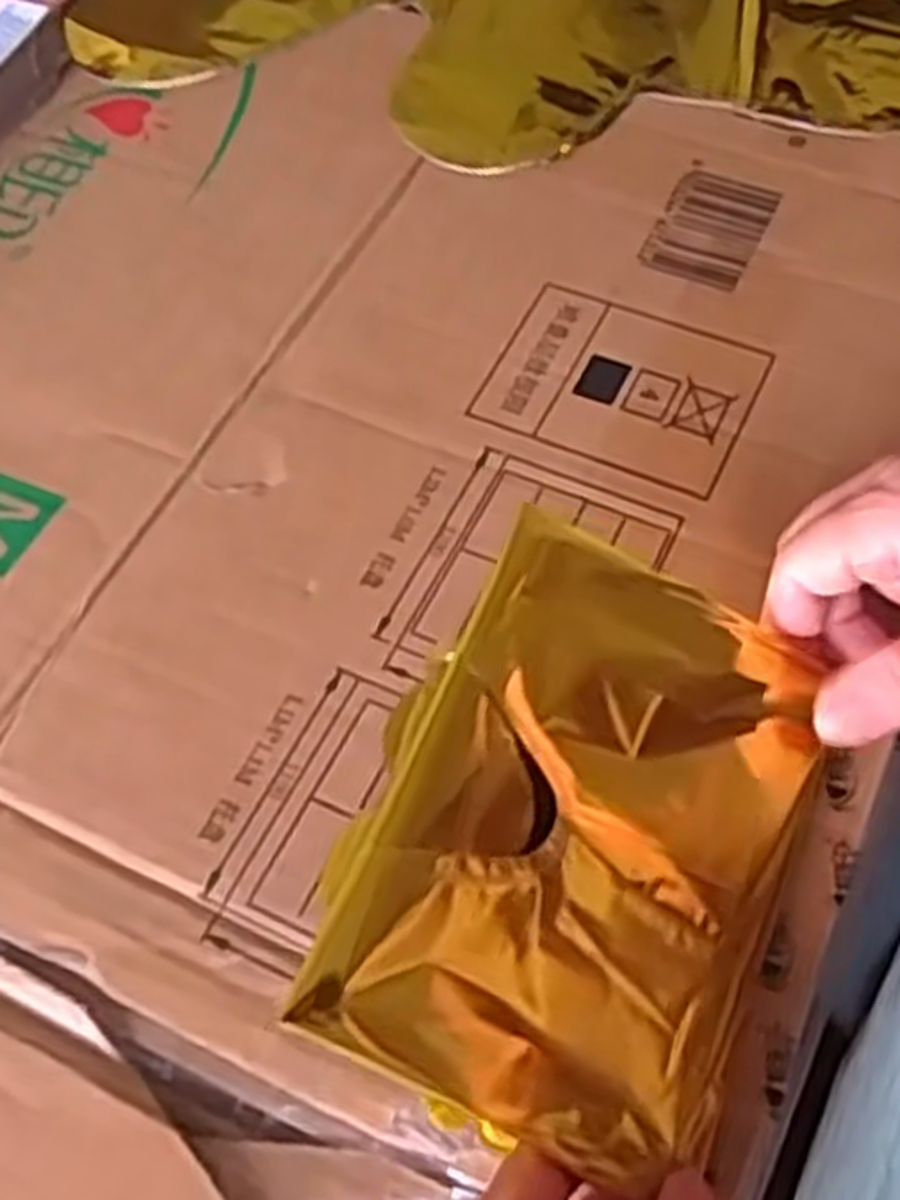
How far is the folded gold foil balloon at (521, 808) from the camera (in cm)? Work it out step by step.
Opposite edges: (717, 602), (463, 1110)
Physical size ~ 14.1 cm
Apparent size = sqrt((717 - 463)**2 + (1110 - 602)**2) = 568 px
Focal length ~ 1250 px
Distance from the camera = focal length * physical size / apparent size = 1250 * 14.1 / 568 = 31.0 cm
